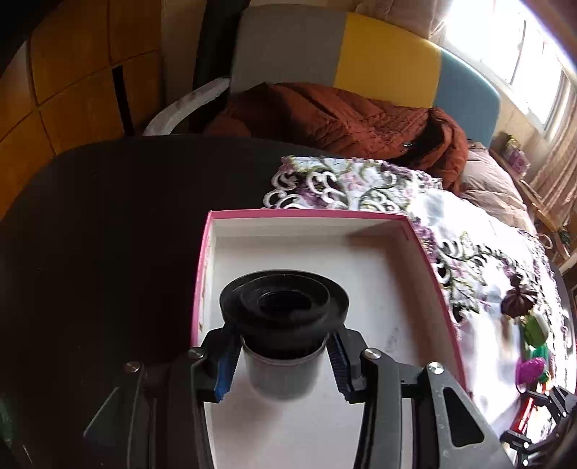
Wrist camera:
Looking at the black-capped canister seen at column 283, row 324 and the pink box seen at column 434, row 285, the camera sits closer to the black-capped canister.
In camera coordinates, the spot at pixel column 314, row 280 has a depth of 11.0cm.
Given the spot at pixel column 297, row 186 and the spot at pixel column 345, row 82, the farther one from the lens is the spot at pixel column 345, row 82.
